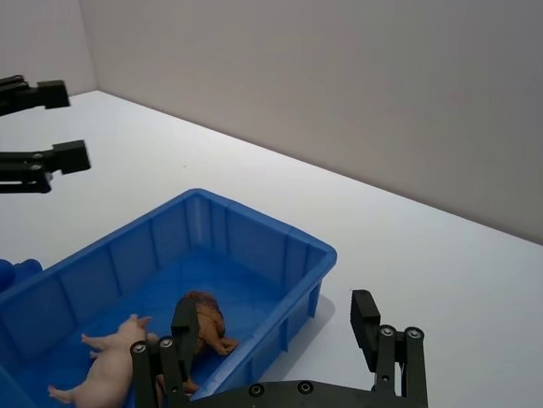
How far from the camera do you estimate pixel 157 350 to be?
0.143m

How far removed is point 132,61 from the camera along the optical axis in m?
0.777

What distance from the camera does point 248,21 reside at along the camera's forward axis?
57.8 centimetres

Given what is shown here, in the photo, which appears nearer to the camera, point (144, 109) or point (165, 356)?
point (165, 356)

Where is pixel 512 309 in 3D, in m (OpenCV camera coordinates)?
(0.246, 0.108, 0.376)

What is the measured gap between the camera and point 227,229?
393mm

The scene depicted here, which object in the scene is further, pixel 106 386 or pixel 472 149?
pixel 472 149

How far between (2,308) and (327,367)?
25.7 centimetres

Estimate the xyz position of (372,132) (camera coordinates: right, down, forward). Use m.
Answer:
(0.148, -0.105, 0.545)

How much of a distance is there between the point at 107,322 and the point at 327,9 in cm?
47.0

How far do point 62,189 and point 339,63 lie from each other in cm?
44.0

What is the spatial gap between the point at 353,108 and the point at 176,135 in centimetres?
33.1

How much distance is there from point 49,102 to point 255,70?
0.397 metres

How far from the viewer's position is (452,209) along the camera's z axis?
0.525 m

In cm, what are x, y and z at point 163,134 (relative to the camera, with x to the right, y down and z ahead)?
(-20.2, -13.0, 68.4)

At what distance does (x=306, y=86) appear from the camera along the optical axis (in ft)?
1.878

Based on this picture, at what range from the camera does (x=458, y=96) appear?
46.0cm

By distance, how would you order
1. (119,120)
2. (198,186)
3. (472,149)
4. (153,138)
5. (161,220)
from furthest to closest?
(119,120) > (153,138) > (198,186) > (472,149) > (161,220)

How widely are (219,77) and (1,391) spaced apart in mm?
566

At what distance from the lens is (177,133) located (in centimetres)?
69.0

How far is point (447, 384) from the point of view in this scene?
0.993 ft

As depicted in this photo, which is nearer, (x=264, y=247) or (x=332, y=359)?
(x=332, y=359)

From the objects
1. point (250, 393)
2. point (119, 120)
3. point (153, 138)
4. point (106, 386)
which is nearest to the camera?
point (250, 393)
